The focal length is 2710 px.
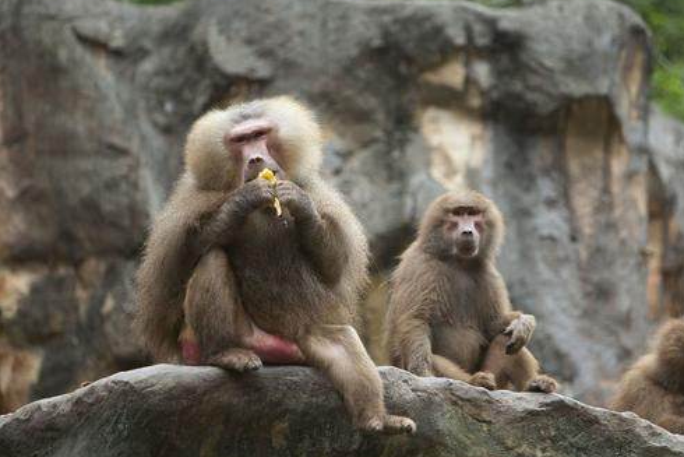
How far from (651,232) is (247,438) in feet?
40.0

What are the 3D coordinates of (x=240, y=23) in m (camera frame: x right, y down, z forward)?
(-0.77, -1.56, 20.61)

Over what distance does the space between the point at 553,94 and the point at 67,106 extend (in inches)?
143

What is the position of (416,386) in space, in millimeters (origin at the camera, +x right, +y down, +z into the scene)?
(323, 682, 11723)

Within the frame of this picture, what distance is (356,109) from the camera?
20.4 meters

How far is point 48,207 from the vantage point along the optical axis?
20.1 meters

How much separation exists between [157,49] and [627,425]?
31.6 ft

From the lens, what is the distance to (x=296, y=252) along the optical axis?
11472 mm

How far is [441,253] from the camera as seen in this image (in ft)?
51.4

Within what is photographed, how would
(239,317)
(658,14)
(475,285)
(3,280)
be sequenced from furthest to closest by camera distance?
(658,14)
(3,280)
(475,285)
(239,317)

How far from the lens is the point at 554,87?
2033 cm

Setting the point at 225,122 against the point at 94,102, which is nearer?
the point at 225,122

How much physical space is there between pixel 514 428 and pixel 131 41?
32.2 ft

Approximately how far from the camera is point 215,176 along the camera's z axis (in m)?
11.7

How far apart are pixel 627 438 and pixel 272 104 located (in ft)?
7.16

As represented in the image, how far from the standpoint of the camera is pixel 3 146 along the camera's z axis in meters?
20.1

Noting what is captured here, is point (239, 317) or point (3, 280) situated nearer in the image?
point (239, 317)

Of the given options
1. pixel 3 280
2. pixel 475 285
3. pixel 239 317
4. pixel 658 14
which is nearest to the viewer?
pixel 239 317

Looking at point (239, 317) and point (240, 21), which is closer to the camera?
point (239, 317)

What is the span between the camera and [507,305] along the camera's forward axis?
50.7 feet

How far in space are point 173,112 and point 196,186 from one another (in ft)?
30.3

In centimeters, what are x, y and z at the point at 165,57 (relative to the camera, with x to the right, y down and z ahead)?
(-137, -132, 2108)

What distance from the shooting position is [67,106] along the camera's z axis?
20.2 m
